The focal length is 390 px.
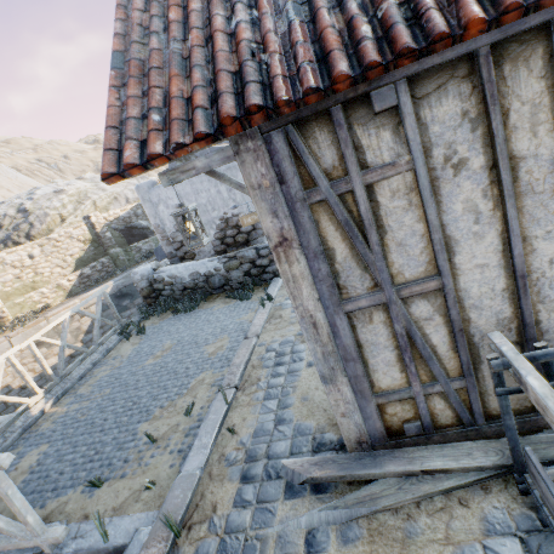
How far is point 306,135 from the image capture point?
8.53 ft

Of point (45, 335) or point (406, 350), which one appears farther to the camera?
point (45, 335)

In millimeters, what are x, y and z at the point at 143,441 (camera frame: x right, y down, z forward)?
(-1712, 2130, 4989)

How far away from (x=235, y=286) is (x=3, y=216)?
77.1 feet

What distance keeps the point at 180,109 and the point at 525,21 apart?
214 cm

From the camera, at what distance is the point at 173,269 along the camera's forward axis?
33.9ft

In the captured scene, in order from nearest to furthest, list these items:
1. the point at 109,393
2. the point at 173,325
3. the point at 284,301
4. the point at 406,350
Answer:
the point at 406,350 < the point at 109,393 < the point at 284,301 < the point at 173,325

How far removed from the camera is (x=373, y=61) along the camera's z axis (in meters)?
2.21

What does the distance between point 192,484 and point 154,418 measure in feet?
5.89

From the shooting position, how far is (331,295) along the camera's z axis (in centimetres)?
293

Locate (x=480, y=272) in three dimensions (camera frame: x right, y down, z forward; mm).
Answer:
(1451, -30, 2719)

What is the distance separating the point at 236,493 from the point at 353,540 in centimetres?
125

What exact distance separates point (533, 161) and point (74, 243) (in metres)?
21.1

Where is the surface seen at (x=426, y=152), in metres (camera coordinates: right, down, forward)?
(0.97, -0.81, 2.51)

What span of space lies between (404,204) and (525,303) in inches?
44.6

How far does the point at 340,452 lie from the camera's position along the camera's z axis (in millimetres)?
3604

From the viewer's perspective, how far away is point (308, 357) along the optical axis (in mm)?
5466

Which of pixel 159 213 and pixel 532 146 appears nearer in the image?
pixel 532 146

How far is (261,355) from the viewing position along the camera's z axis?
6.03 m

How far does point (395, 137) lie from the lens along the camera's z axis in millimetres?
2512

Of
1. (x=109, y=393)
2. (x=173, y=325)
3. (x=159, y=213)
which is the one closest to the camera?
(x=109, y=393)

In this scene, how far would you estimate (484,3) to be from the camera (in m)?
2.15

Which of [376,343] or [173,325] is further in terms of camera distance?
[173,325]
